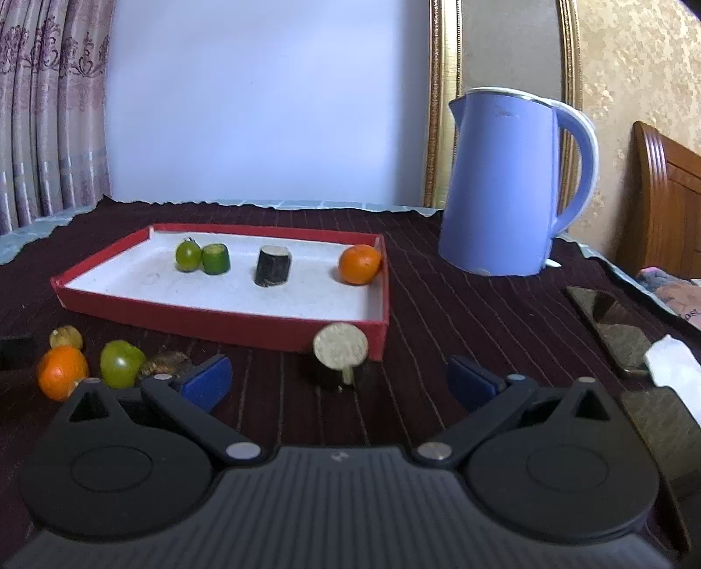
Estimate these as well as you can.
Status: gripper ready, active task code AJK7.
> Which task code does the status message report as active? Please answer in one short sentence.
The active task code is AJK7.
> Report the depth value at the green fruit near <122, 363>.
Approximately 6.5 inches
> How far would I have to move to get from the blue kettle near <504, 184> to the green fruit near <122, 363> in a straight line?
Approximately 15.6 inches
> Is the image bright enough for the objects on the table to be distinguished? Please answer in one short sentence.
Yes, the scene is lit well enough for the objects on the table to be distinguished.
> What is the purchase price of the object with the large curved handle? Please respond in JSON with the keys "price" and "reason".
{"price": null, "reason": "The price cannot be determined from the photo."}
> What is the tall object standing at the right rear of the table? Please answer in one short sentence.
It is a blue kettle or jug with a large handle.
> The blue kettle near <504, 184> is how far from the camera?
Approximately 12.9 inches
